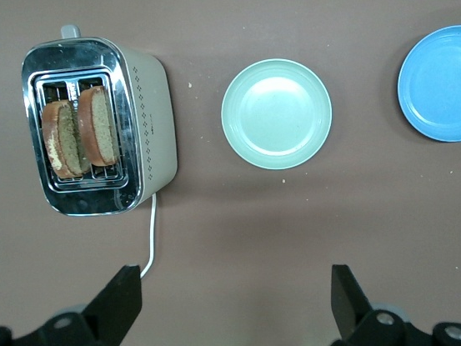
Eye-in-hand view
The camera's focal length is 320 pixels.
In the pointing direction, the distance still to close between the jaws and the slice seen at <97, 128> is 25 cm.
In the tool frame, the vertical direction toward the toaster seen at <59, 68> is up.
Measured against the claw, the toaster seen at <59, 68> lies left.
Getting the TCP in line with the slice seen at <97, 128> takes 20 cm to the left and 7 cm up.
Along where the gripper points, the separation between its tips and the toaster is 28 cm.
